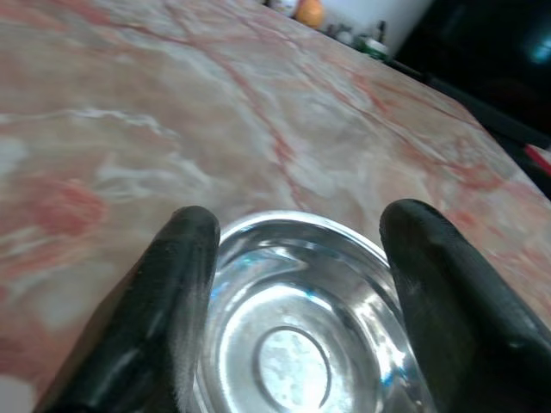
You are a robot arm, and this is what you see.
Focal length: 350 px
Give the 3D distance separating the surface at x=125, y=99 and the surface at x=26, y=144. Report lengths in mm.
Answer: That's roughly 91 mm.
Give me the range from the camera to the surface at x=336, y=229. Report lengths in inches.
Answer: I'd estimate 7.3 in.
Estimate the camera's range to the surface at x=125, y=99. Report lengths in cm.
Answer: Roughly 28.2 cm.
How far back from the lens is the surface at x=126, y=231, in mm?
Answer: 197 mm.
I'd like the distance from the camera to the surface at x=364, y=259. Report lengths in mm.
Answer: About 189 mm from the camera.
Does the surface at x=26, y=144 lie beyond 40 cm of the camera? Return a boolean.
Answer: False
